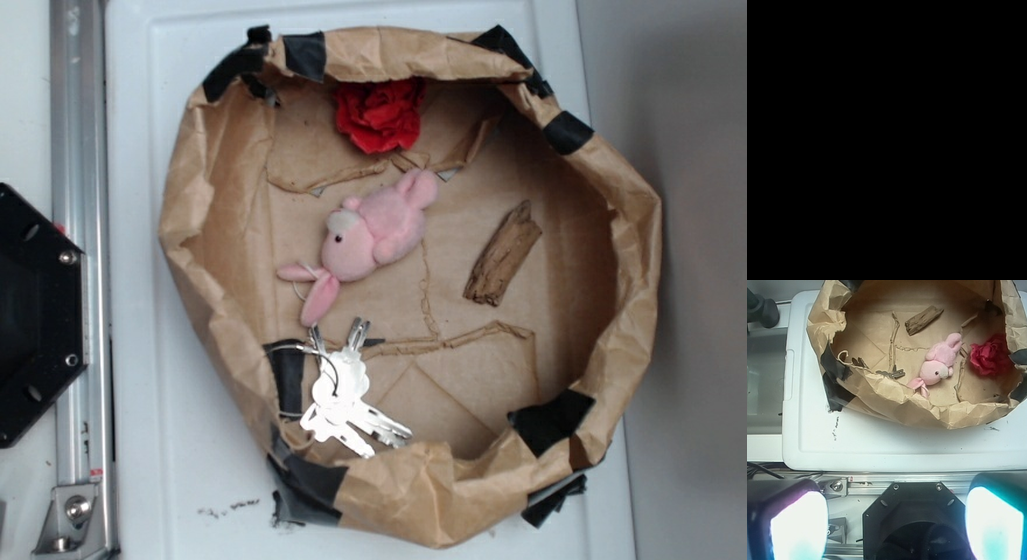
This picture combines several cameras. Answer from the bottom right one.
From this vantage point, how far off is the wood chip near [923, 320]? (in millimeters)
288 mm
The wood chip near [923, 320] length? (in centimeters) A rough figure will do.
7 cm
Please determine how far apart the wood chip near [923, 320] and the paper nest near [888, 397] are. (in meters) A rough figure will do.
0.18 m
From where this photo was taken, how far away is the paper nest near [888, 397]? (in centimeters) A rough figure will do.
18 cm
